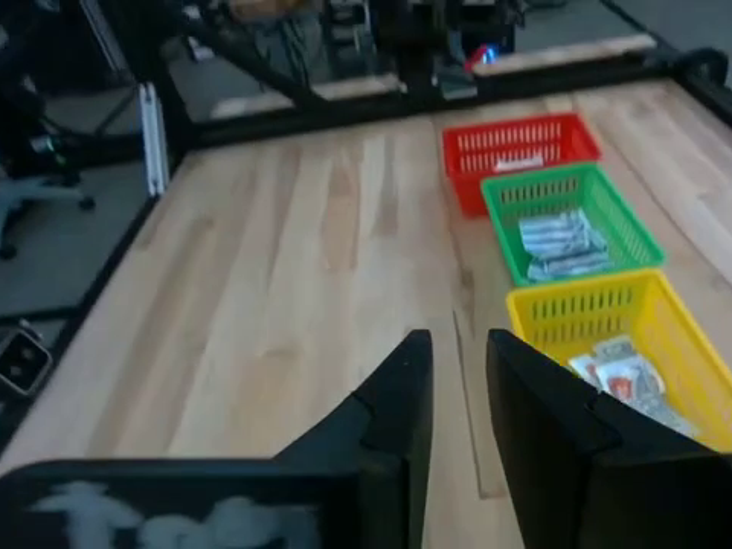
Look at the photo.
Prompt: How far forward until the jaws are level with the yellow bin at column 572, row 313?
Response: 9.5 in from the fingertips.

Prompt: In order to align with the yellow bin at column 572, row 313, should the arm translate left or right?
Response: Right, I think.

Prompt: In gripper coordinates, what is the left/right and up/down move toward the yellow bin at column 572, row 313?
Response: You'd move 3.9 in right and 4.0 in down.

